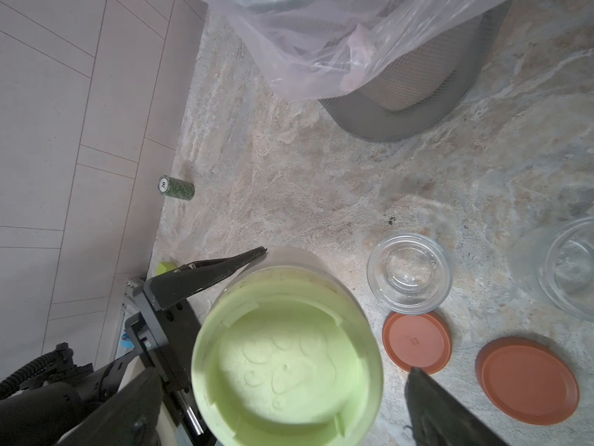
Q: Am I right that the spot at [395, 111] is closer to the camera than the small dark green can at pixel [176, 187], or not?
A: yes
Q: Looking at this photo, is the spot at [116, 115] or the spot at [326, 132] farther from where the picture was taken?
A: the spot at [116, 115]
Q: From this vantage point, how far off is the spot at [415, 349]? I need it in centimeters.
A: 34.6 centimeters
Q: Guess how far the spot at [559, 197] is from the lens. I need it in centimeters.
A: 30.9 centimeters
Q: What is the distance between the camera and the spot at [51, 231]? I need it in centimeters.
A: 49.5 centimeters
